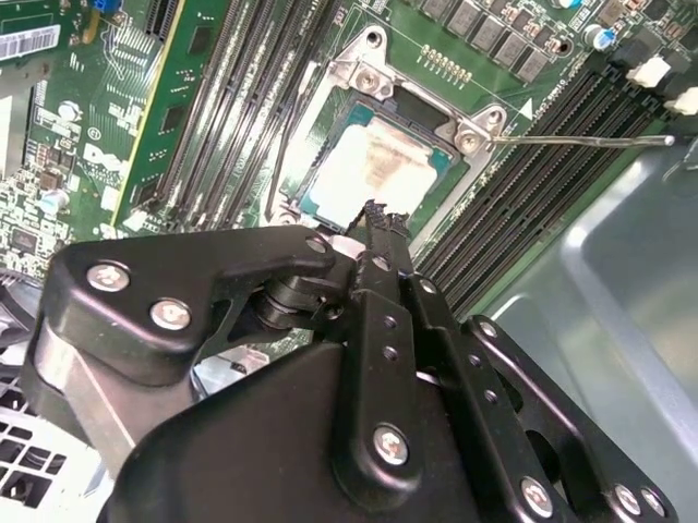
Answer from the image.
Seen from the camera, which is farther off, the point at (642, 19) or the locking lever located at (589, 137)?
The locking lever located at (589, 137).
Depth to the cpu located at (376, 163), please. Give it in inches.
About 6.9 in.
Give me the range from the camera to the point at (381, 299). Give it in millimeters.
About 100 mm.
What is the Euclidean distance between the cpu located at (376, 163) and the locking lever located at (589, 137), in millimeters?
About 86 mm.
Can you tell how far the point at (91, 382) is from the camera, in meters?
About 0.064 m.
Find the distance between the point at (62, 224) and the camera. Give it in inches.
About 8.0 in.
